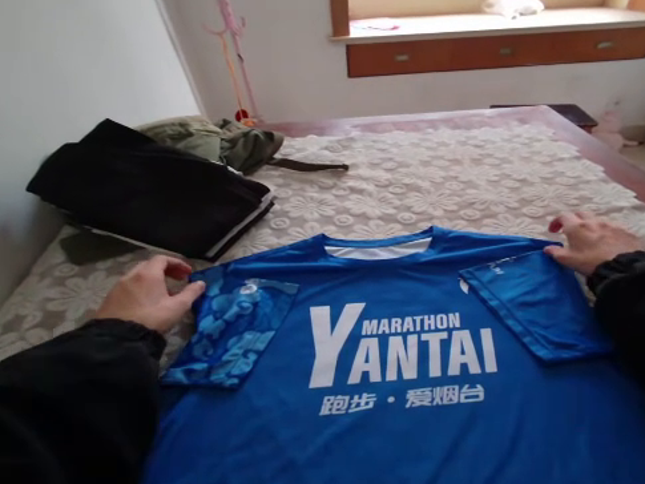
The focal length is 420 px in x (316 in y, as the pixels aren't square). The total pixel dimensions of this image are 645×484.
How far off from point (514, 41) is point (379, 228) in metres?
1.909

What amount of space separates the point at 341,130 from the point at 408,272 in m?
0.570

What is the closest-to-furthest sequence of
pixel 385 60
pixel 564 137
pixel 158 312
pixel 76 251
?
pixel 158 312 → pixel 76 251 → pixel 564 137 → pixel 385 60

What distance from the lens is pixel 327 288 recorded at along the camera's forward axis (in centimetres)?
53.0

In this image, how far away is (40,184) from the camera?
0.567 meters

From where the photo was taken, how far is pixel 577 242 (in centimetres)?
47.1

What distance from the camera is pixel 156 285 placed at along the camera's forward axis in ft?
1.521

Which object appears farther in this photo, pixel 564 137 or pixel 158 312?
pixel 564 137

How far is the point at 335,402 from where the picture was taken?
40.9 cm

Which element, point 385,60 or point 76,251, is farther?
point 385,60

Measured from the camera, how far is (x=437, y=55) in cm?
189.2

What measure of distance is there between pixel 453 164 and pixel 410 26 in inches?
59.49

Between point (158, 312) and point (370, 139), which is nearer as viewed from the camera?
point (158, 312)

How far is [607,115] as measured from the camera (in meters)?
2.168

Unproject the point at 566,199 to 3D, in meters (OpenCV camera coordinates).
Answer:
(0.402, -0.093, 0.653)

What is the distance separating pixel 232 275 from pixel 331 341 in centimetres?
18.4

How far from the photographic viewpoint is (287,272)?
553 millimetres

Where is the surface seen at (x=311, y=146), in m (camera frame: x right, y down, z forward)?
(-0.021, -0.264, 0.863)

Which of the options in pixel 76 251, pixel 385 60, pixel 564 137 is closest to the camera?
pixel 76 251

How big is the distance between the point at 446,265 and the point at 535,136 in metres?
0.545

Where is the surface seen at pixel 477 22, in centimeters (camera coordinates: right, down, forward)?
(72.4, -136.1, 184.3)

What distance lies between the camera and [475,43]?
1.869 metres

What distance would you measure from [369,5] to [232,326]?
204.3 centimetres
